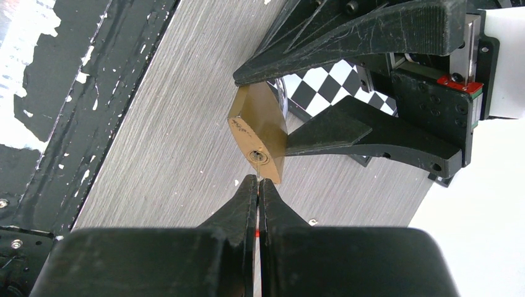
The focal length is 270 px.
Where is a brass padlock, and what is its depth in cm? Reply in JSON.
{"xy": [255, 117], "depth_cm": 17.0}
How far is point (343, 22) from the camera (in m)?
0.153
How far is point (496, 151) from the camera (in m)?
0.624
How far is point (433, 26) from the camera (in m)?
0.107
